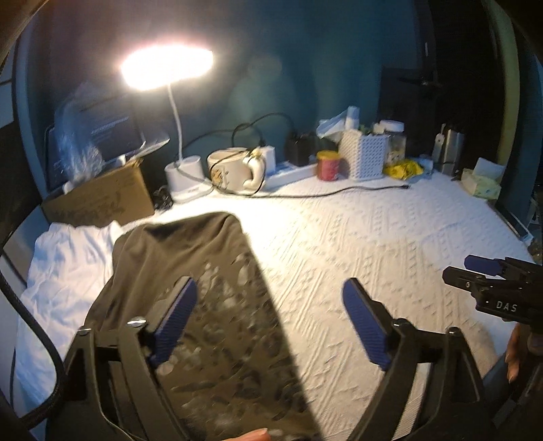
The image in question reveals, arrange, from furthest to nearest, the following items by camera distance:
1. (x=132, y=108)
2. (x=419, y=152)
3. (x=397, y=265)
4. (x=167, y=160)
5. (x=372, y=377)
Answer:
(x=419, y=152) → (x=167, y=160) → (x=132, y=108) → (x=397, y=265) → (x=372, y=377)

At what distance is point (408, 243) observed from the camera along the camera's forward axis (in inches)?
11.09

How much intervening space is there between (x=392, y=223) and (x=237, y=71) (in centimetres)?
42.9

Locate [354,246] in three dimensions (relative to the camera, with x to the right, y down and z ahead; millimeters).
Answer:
(127, 31, 294)

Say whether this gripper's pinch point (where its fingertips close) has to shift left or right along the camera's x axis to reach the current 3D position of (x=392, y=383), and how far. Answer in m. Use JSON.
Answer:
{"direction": "right", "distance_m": 0.036}

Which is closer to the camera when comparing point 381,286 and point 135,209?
point 381,286

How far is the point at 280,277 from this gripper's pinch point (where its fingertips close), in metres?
0.137

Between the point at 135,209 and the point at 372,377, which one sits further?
the point at 135,209

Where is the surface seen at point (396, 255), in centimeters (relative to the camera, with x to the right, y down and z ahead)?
(18.8, 4.5, 26.7)

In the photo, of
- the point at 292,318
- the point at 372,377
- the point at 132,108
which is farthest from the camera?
the point at 132,108

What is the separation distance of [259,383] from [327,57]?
1.849ft

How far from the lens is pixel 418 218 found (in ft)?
1.067

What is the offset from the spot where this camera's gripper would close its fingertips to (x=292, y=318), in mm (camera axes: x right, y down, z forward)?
(25, 68, 83)

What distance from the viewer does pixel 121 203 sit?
34.2 centimetres

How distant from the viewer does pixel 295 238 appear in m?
0.321

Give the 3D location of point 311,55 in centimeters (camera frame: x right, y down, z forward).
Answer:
(9.0, -36.7, 33.5)

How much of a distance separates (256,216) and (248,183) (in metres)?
0.106

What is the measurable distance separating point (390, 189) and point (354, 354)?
37.6 centimetres

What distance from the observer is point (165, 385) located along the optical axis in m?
0.135

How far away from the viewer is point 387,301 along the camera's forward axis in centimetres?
21.2

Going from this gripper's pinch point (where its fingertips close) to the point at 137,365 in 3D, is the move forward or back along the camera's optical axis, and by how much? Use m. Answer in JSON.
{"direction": "back", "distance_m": 0.086}

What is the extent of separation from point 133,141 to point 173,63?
17.1 centimetres

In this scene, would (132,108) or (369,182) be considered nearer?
(132,108)

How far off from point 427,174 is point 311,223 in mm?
428

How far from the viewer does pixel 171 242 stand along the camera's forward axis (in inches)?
11.41

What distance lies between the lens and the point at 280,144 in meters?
0.474

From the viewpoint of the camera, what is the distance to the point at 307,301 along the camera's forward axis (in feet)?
0.757
